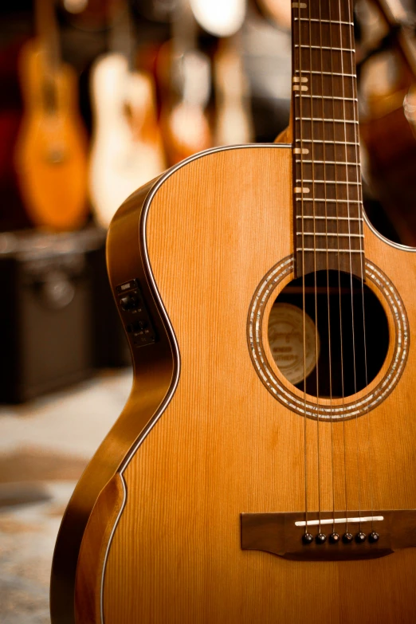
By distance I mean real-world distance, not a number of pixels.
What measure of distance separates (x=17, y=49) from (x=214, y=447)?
286 cm

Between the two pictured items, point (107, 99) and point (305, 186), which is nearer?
point (305, 186)

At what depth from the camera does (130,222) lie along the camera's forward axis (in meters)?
0.82

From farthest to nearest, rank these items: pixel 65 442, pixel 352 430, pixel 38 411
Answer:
pixel 38 411, pixel 65 442, pixel 352 430

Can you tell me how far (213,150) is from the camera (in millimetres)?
812

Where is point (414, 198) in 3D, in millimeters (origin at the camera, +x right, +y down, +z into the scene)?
(567, -310, 1810)

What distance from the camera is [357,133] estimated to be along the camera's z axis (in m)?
0.88

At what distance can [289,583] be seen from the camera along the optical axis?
758 mm

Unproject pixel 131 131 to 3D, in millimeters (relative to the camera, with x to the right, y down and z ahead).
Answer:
(-373, -882, 3236)

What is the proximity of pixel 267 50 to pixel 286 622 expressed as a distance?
10.7 feet

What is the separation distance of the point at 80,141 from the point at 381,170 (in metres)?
1.72

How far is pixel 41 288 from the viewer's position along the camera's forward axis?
277cm

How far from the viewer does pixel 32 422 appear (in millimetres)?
2383

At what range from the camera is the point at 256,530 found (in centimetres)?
75

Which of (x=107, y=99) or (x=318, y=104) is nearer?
(x=318, y=104)

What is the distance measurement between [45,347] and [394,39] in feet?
5.98

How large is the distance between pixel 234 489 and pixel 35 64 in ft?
8.93

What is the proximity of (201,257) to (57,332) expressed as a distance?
2223 mm

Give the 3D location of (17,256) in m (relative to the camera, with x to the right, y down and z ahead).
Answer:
(-0.76, -0.22, 2.65)

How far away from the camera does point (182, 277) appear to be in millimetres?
783

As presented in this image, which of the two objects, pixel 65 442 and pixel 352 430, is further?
pixel 65 442

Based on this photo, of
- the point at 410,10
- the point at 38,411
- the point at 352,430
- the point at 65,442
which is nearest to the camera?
the point at 352,430

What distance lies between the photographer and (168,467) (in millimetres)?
736
